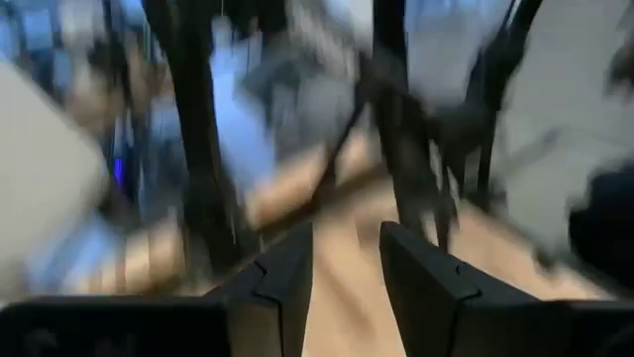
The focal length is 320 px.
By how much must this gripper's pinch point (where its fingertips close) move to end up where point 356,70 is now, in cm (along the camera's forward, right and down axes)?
(25.0, 3.2, -14.3)

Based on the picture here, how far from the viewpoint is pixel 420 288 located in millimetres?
73

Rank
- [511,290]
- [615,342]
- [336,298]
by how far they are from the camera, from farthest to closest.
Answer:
[336,298]
[511,290]
[615,342]

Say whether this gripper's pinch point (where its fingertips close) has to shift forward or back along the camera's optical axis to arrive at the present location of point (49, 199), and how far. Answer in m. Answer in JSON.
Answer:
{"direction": "forward", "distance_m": 0.111}

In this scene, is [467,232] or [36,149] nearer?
[36,149]

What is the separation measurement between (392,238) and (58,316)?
2.93 inches

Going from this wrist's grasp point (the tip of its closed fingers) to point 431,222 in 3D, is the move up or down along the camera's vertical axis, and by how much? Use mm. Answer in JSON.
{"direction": "down", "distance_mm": 29}

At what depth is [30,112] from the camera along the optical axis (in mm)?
221

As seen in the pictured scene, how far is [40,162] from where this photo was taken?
22.0 centimetres

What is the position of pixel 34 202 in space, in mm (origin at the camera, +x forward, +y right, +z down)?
(214, -192, 14)

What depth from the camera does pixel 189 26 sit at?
1.062 ft

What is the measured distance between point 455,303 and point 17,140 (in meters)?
0.279

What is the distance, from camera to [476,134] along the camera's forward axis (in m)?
0.396

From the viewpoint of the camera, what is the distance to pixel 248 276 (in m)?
0.068

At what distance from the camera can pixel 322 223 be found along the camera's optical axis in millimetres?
595

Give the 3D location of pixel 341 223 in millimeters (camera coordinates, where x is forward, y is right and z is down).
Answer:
(584, 40, 76)

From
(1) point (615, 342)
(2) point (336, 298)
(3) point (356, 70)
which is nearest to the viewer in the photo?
(1) point (615, 342)

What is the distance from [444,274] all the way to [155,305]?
0.184ft

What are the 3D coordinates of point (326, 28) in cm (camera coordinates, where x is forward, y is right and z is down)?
(34.6, 0.8, -16.6)

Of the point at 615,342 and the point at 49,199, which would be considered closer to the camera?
the point at 615,342

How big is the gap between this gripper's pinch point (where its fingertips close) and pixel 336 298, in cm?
38.0

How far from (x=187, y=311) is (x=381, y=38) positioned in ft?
1.721

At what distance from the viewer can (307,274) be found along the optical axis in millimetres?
90

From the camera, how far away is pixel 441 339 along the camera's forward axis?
0.211 feet

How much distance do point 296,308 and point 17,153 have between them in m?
0.244

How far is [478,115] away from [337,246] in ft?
0.963

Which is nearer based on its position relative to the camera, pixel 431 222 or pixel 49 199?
pixel 49 199
